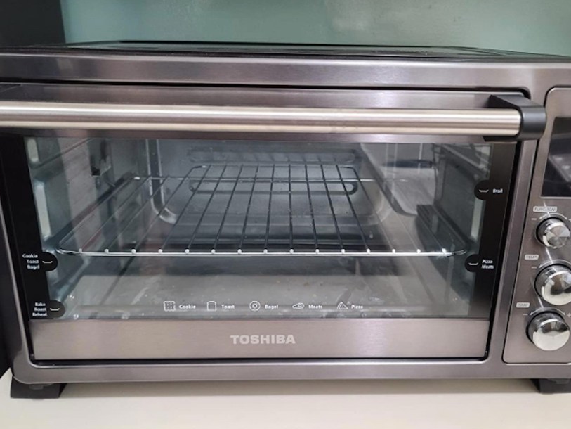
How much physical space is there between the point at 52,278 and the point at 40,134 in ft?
0.53

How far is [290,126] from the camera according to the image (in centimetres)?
47

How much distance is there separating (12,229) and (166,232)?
0.62 feet

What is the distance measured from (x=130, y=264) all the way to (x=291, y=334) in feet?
0.70

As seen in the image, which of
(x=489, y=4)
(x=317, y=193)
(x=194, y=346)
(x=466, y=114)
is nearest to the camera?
(x=466, y=114)

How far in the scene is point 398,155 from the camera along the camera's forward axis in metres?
0.59

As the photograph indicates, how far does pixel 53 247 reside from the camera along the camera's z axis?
567 millimetres

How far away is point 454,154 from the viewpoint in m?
0.56

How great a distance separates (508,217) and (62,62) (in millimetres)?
477

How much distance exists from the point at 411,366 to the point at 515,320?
0.43 feet

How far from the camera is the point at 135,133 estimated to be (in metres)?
0.51

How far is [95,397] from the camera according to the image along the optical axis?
613 mm

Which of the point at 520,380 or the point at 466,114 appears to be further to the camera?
the point at 520,380

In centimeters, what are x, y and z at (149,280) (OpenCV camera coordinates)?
(-16, 8, 62)

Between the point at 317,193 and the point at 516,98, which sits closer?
the point at 516,98

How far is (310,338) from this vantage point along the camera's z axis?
0.58 meters

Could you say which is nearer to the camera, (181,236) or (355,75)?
(355,75)

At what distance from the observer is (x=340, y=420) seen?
0.57 m

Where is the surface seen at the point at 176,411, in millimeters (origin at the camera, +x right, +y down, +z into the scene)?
(-126, 227, 592)

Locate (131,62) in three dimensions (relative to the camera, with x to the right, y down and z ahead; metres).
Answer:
(-0.15, -0.15, 0.49)

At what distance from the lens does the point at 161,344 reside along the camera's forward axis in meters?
0.58

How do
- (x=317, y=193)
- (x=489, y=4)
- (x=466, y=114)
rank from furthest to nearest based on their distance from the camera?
(x=489, y=4)
(x=317, y=193)
(x=466, y=114)

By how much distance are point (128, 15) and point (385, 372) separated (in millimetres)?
727
